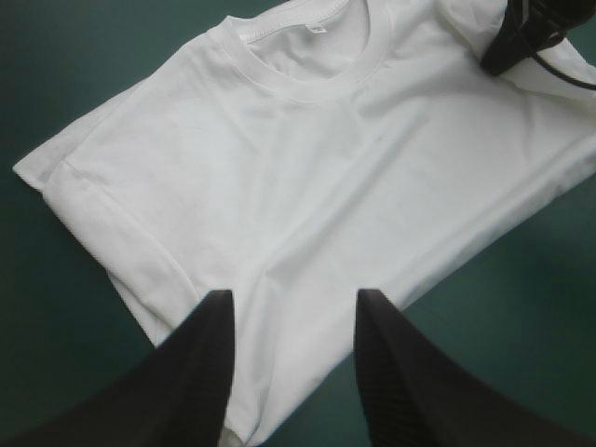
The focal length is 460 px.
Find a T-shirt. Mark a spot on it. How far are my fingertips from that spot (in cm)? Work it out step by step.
Where the fingertips would meet: pixel (300, 321), depth: about 12.0 cm
T-shirt: pixel (321, 149), depth: about 41.4 cm
Ahead = object depth - fingertip depth = 41.4 - 12.0 = 29.4 cm
Right of the fingertips: about 2.3 cm
Down from the fingertips: about -7.8 cm
Straight-line distance = sqrt(ahead^2 + right^2 + down^2) = sqrt(29.4^2 + 2.3^2 + (-7.8)^2) = 30.5 cm
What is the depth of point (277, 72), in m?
0.438
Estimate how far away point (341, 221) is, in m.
0.393
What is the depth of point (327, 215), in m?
0.394
